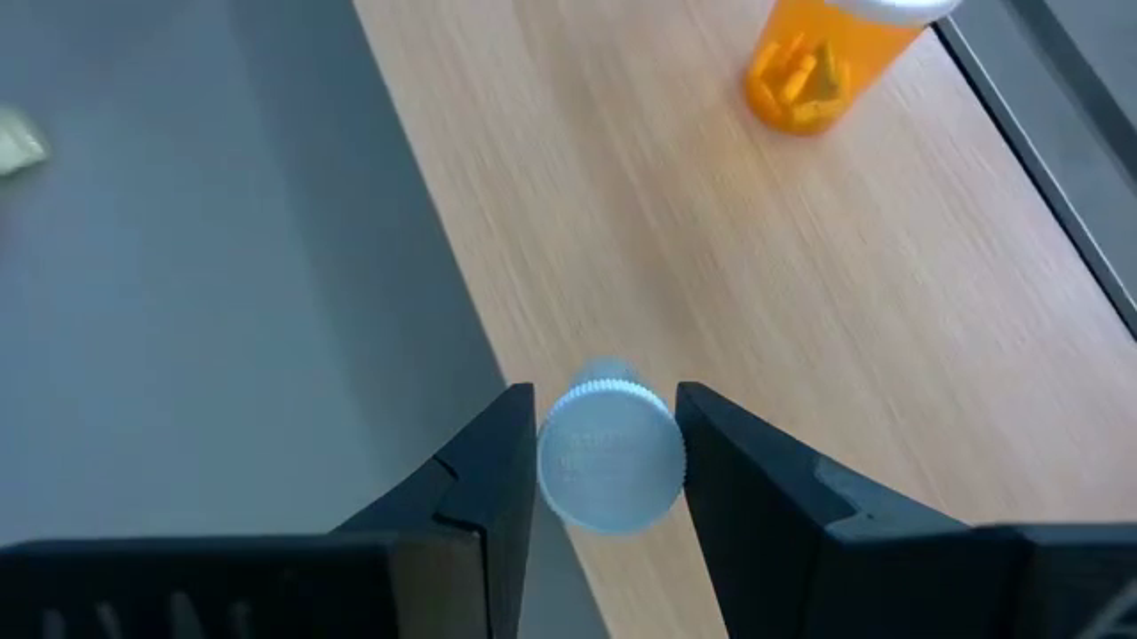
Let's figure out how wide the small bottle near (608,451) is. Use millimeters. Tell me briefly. Side to side, the width of the small bottle near (608,451) is about 27 millimeters.
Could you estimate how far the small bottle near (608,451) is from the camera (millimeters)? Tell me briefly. The distance from the camera to the small bottle near (608,451) is 98 millimeters.
